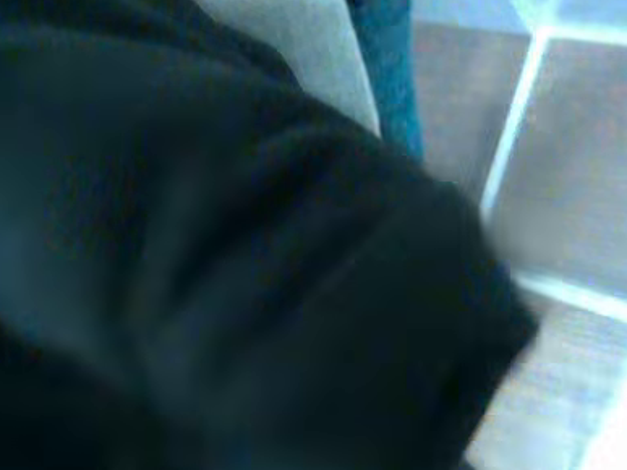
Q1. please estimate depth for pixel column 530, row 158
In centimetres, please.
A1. approx. 17.5cm

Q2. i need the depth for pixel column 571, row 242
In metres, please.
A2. approx. 0.174m

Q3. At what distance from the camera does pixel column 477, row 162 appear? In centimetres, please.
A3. approx. 18.1cm

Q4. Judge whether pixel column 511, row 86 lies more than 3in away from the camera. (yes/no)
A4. yes

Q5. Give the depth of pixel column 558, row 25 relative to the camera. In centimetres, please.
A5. approx. 16.3cm

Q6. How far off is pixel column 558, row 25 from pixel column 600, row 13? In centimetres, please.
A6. approx. 1.0cm

